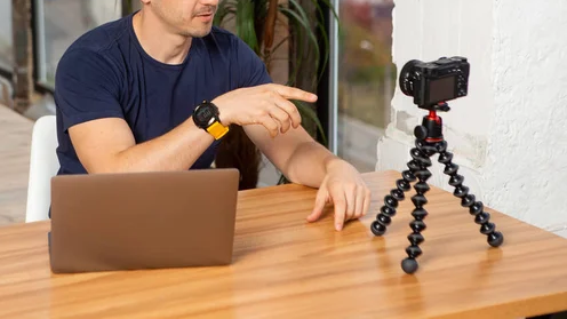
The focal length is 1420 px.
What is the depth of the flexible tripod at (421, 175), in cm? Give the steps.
Endpoints: (428, 111), (499, 246)
Actual span ≈ 27.4 cm
Span in pixels = √((499 - 428)² + (246 - 111)²) = 153 px
Distance = focal length · actual span / span in pixels = 1420 · 27.4 / 153 = 254.3 cm
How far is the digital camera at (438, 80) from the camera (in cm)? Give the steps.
Endpoints: (398, 83), (468, 83)
Actual span ≈ 12.3 cm
Span in pixels = 468 - 398 = 70 px
Distance = focal length · actual span / span in pixels = 1420 · 12.3 / 70 = 249.5 cm
